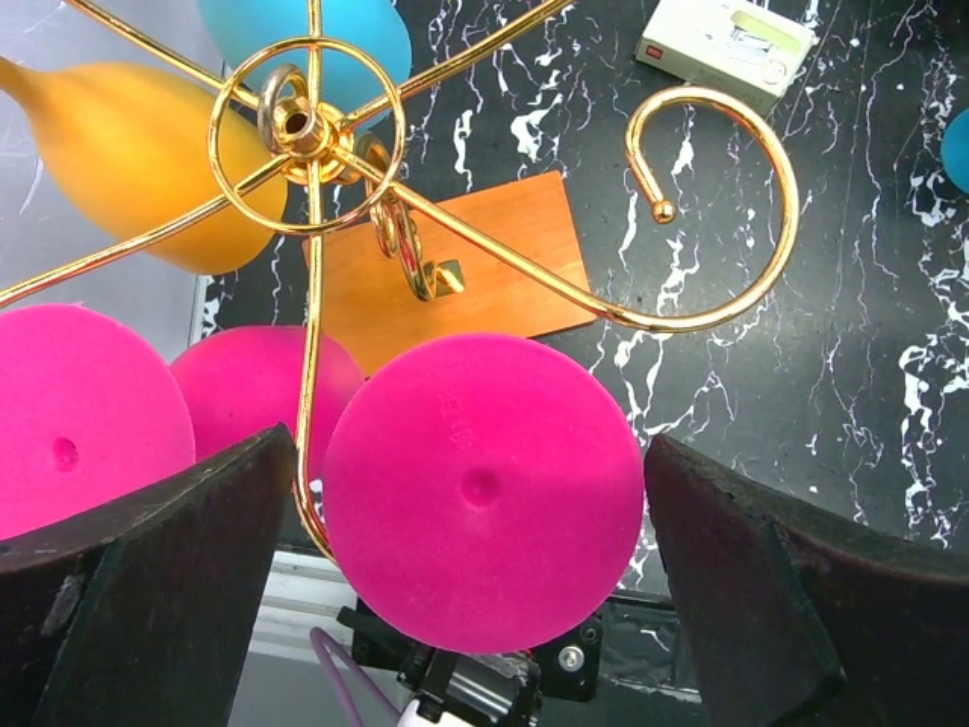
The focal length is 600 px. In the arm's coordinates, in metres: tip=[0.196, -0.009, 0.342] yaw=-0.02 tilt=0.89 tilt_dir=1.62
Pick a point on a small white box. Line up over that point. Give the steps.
Small white box: pixel (732, 46)
Where the gripper would land: (466, 443)
Error right in the image ≈ 0.163 m
Error up in the image ≈ 0.259 m
Image right, in the arm's axes = (cos(yaw), sin(yaw)) = (cos(-0.02), sin(-0.02)) = (1.000, -0.020)
Image up, in the arm's axes = (-sin(yaw), cos(yaw)) = (0.020, 1.000)
Move = error right × image right + error up × image up = 0.163 × (1.000, -0.020) + 0.259 × (0.020, 1.000) = (0.168, 0.256) m
Target = tip + move = (0.196, -0.009) + (0.168, 0.256) = (0.364, 0.247) m
Distance to move = √(0.168² + 0.256²) = 0.306 m
Lined up to begin with (within 0.02 m)? 0.306 ≥ 0.02, so no
